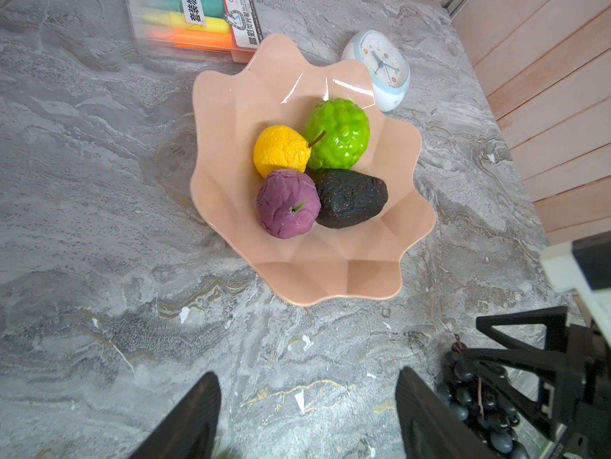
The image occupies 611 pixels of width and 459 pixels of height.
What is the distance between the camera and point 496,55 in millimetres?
553

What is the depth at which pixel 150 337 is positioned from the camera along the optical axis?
21.0cm

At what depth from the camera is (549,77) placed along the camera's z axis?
495 mm

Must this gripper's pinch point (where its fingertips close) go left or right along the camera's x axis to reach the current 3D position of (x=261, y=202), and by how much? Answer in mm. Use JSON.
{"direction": "left", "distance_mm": 39}

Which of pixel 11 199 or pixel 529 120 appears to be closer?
pixel 11 199

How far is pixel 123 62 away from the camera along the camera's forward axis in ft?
0.847

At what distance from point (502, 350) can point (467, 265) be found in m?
0.172

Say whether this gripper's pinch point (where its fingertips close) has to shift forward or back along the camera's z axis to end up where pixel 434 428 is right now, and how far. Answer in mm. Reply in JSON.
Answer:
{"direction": "back", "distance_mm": 28}

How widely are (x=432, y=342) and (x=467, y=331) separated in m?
0.068

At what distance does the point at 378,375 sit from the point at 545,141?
1.862 feet

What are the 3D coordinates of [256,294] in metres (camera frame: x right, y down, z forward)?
(-0.048, 0.060, 0.250)

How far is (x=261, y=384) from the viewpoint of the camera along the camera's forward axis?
0.761 feet

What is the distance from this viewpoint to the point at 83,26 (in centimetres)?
25.2

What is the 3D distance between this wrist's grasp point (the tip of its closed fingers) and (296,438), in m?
0.188

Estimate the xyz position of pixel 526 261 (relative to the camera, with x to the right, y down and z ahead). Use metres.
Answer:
(0.382, 0.052, 0.439)

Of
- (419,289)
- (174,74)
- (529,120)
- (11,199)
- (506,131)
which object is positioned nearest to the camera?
(11,199)

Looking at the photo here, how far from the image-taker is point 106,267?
8.28 inches

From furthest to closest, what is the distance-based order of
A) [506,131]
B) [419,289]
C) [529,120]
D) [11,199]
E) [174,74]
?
[506,131]
[529,120]
[419,289]
[174,74]
[11,199]

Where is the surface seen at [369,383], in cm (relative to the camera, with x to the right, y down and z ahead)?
(6.9, 15.5, 27.2)

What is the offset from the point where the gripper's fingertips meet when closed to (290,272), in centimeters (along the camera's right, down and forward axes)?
(-1.3, -1.8, 13.0)

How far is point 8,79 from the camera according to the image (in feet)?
0.717

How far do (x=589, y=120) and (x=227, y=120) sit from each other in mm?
631

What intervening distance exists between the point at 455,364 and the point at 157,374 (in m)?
0.302

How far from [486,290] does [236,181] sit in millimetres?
386

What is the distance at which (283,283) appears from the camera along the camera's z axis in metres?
0.201

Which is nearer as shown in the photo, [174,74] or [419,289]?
[174,74]

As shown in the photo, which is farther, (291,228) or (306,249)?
(306,249)
